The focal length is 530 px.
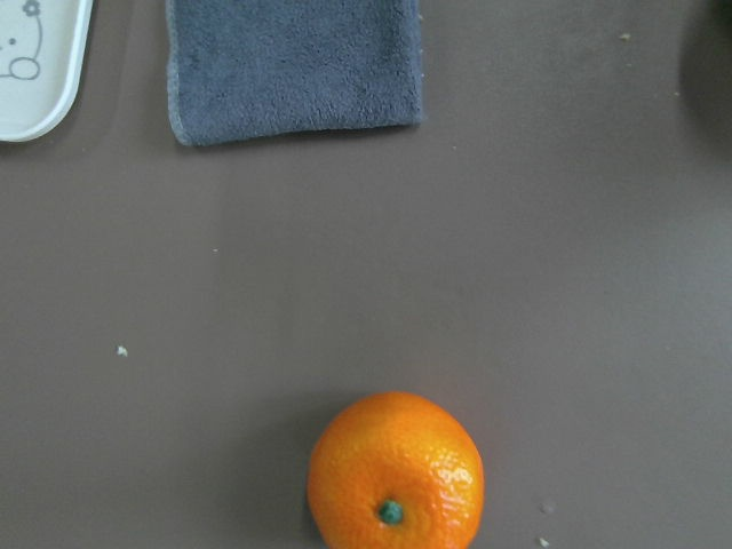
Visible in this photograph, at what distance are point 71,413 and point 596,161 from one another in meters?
0.28

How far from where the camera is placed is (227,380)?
0.847 ft

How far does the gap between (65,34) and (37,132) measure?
5.5cm

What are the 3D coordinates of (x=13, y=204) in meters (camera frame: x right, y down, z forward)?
(-0.187, -0.036, 0.279)

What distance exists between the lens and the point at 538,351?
0.24 m

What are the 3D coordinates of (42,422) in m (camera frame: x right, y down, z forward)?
(-0.166, 0.077, 0.270)

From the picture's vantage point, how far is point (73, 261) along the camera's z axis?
0.27 meters

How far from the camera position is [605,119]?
0.24 meters

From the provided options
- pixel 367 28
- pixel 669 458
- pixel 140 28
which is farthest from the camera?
pixel 140 28

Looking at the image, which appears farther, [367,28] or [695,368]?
[367,28]

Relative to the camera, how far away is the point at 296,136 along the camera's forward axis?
0.26 meters

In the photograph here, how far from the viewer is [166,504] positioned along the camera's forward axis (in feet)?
0.85

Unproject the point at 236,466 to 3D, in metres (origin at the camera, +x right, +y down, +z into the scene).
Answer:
(-0.063, 0.094, 0.255)

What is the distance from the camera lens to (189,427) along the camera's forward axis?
26.0 centimetres

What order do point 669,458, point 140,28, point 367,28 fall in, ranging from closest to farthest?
point 669,458, point 367,28, point 140,28

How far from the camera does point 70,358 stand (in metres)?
0.27

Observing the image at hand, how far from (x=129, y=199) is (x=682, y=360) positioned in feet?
0.90

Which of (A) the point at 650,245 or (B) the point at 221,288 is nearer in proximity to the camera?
(A) the point at 650,245

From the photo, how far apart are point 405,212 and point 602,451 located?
0.14 meters

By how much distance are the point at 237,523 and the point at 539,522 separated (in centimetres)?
14.1

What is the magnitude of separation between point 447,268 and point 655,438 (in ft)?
0.39

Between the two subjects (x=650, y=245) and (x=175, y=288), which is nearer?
(x=650, y=245)

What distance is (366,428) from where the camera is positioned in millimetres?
207
